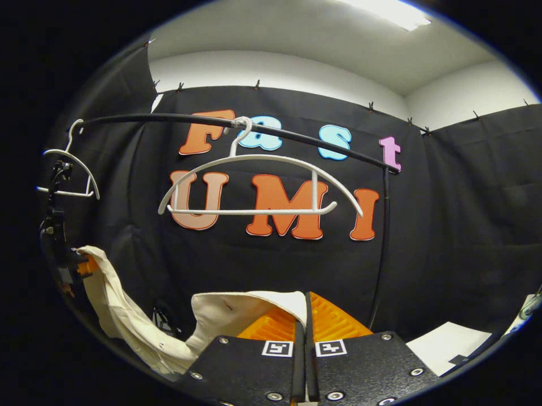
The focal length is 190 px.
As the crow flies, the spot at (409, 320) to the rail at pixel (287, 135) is 159.1 cm.
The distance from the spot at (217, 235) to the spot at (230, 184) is 29.1 cm.
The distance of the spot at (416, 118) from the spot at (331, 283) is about 255.6 cm.
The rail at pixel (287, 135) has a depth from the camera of 33.8 cm.
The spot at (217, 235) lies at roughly 84.2 cm from the camera.
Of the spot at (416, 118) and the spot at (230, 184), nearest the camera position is the spot at (230, 184).
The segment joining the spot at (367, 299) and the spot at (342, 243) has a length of 43.4 cm.
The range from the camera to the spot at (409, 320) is 77.5 cm.
